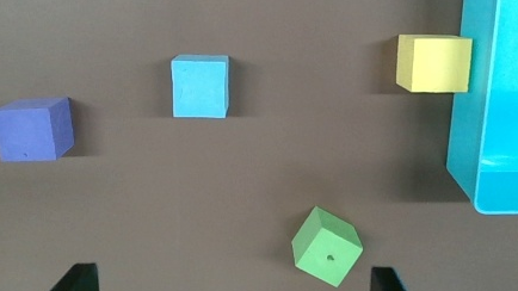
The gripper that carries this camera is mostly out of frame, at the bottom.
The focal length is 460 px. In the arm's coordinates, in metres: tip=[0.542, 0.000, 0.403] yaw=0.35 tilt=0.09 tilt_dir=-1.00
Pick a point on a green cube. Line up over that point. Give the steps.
Green cube: pixel (326, 245)
Spot straight below the gripper: (250, 91)
Offset right in the picture ≈ 0.087 m
Offset up in the picture ≈ -0.178 m
Picture right, in the arm's axes = (cos(yaw), sin(yaw)) = (cos(0.35), sin(0.35)) = (0.939, 0.343)
Picture up, in the arm's axes = (-sin(yaw), cos(yaw)) = (-0.343, 0.939)
Move = offset right × picture right + offset up × picture up = 0.087 × (0.939, 0.343) + (-0.178) × (-0.343, 0.939) = (0.143, -0.137) m
Target = tip + move = (0.542, 0.000) + (0.143, -0.137) = (0.685, -0.137) m
Distance to move = √(0.143² + (-0.137)²) = 0.198 m
Lined up before moving (within 0.02 m)? 0.198 ≥ 0.02, so no
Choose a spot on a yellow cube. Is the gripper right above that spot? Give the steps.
Yellow cube: pixel (431, 62)
Spot straight below the gripper: (250, 91)
Offset right in the picture ≈ 0.198 m
Offset up in the picture ≈ 0.038 m
Picture right, in the arm's axes = (cos(yaw), sin(yaw)) = (cos(0.35), sin(0.35)) = (0.939, 0.343)
Picture up, in the arm's axes = (-sin(yaw), cos(yaw)) = (-0.343, 0.939)
Move = offset right × picture right + offset up × picture up = 0.198 × (0.939, 0.343) + 0.038 × (-0.343, 0.939) = (0.173, 0.104) m
Target = tip + move = (0.542, 0.000) + (0.173, 0.104) = (0.715, 0.104) m
Distance to move = √(0.173² + 0.104²) = 0.202 m
Lined up (within 0.02 m)? 0.202 ≥ 0.02, so no
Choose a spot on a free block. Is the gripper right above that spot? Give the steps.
Free block: pixel (34, 128)
Spot straight below the gripper: (250, 91)
Offset right in the picture ≈ -0.239 m
Offset up in the picture ≈ -0.028 m
Picture right, in the arm's axes = (cos(yaw), sin(yaw)) = (cos(0.35), sin(0.35)) = (0.939, 0.343)
Picture up, in the arm's axes = (-sin(yaw), cos(yaw)) = (-0.343, 0.939)
Move = offset right × picture right + offset up × picture up = -0.239 × (0.939, 0.343) + (-0.028) × (-0.343, 0.939) = (-0.215, -0.108) m
Target = tip + move = (0.542, 0.000) + (-0.215, -0.108) = (0.327, -0.108) m
Distance to move = √((-0.215)² + (-0.108)²) = 0.241 m
Lined up (within 0.02 m)? 0.241 ≥ 0.02, so no
